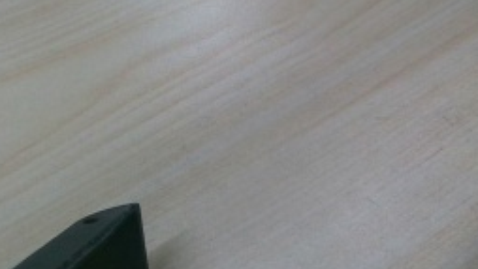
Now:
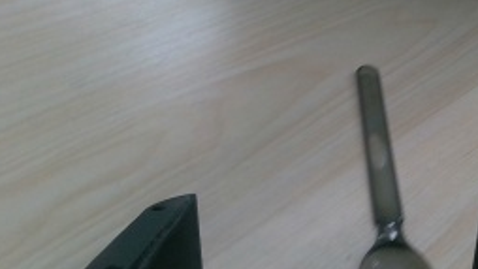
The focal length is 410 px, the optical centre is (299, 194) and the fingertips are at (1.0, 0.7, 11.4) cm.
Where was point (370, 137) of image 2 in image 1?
out of view
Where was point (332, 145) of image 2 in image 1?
[453, 7]
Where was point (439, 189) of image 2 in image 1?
out of view
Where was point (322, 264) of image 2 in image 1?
[453, 135]
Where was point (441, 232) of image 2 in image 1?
out of view
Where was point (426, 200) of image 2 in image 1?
out of view
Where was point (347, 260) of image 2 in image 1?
out of view
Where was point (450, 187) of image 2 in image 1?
out of view
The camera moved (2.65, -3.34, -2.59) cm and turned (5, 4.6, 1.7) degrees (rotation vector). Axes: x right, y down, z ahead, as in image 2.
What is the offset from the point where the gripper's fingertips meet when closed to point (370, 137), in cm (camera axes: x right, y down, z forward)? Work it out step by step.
In image 1: out of view, so can't triangulate
Depth: about 17.9 cm
Right of the camera = (x - centre x) * depth / focal length = (370 - 299) * 17.9 / 410 = 3.1 cm
Down from the camera = (y - centre y) * depth / focal length = (137 - 194) * 17.9 / 410 = -2.5 cm
Offset = (right, down, depth) - fingertips = (3.1, -2.5, 17.9) - (1.0, 0.7, 11.4) = (2.1, -3.2, 6.5) cm
Between the fingers? no
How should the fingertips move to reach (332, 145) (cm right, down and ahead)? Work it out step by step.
In image 1: (453, 7)
Lens distortion: small
With the camera's turn undone = (453, 7) rotated by (-5, -4.6, -1.7) degrees = (407, 49)
Disparity in y = 49 - 145 = -96 px
Pixels from centre = 49 - 194 = -145 px
Depth = (focal length * move down - pixels from centre * move ahead) / disparity = (410 * (-3.34) - (-145) * (-2.59)) / (-96) = (-1369.4 - 375.55) / (-96) = -1744.95 / (-96) = 18.2 cm
Right of the camera = (x - centre x) * depth / focal length = (332 - 299) * 18.2 / 410 = 1.5 cm
Down from the camera = (y - centre y) * depth / focal length = (145 - 194) * 18.2 / 410 = -2.2 cm
Offset = (right, down, depth) - fingertips = (1.5, -2.2, 18.2) - (1.0, 0.7, 11.4) = (0.5, -2.9, 6.8) cm
Between the fingers? no
